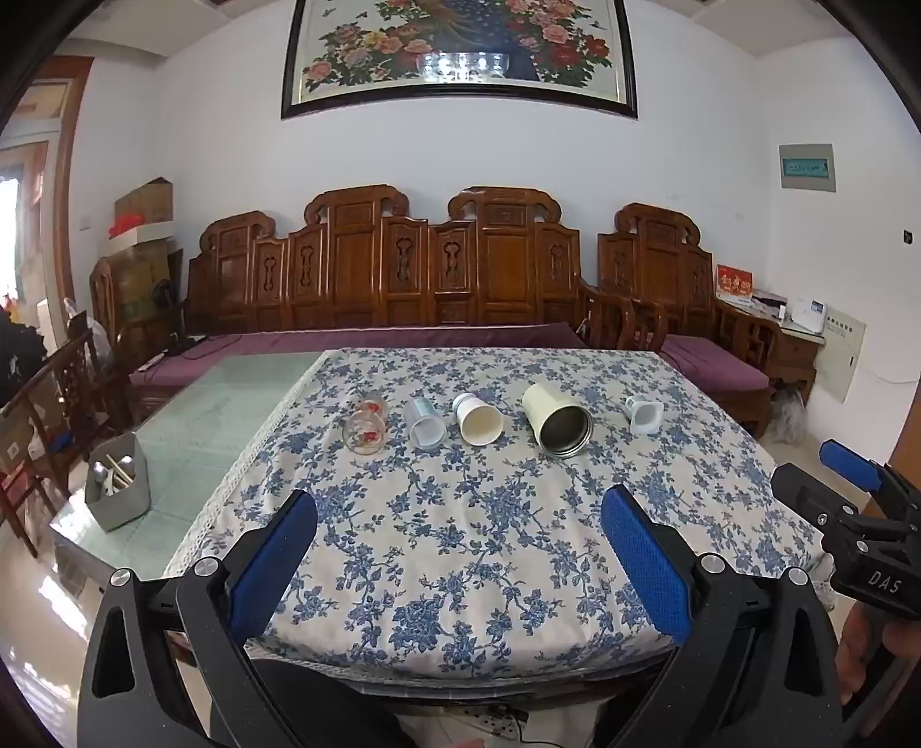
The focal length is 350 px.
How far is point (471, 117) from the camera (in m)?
1.312
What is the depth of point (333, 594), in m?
0.314
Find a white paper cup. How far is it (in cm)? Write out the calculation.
Pixel: (478, 419)
Edges: (471, 393), (487, 443)
Apparent size = sqrt((487 - 471)^2 + (443 - 393)^2) = 52 px
Actual size: about 8.7 cm
Depth = focal length * actual size / apparent size = 350 * 8.7 / 52 = 58.6 cm
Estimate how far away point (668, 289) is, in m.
1.519
